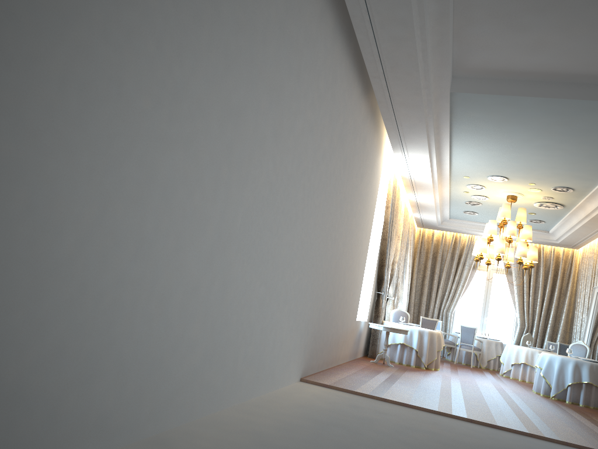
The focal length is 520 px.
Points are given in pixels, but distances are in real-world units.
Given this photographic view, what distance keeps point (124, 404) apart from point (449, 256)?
15.4 m

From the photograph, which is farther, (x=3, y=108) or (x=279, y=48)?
(x=279, y=48)

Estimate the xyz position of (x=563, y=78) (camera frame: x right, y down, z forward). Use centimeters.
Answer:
(359, -199, 704)

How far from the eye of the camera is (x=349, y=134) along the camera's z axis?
7278mm

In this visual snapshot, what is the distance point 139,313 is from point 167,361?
539mm

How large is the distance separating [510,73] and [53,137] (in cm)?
661

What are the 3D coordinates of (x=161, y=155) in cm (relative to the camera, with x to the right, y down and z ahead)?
(-79, -40, 297)

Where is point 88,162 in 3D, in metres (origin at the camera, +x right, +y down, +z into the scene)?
(-0.98, -0.29, 2.41)

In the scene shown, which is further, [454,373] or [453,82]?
[454,373]

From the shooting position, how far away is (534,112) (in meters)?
7.71

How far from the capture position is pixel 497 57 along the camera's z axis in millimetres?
6822

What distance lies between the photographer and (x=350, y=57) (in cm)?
675

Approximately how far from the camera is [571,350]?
1075 centimetres

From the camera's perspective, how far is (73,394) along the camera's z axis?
254cm

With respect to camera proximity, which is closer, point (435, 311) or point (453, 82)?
point (453, 82)

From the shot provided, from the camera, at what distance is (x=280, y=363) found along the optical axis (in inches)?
224

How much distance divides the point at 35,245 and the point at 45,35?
85 cm

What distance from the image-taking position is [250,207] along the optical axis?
4.30 m

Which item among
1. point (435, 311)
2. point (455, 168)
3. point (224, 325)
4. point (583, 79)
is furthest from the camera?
point (435, 311)

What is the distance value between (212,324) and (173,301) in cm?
67

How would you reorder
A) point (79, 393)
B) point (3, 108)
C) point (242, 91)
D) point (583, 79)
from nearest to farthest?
point (3, 108)
point (79, 393)
point (242, 91)
point (583, 79)

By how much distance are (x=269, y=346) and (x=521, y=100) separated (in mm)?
5079

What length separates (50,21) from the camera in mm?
2093
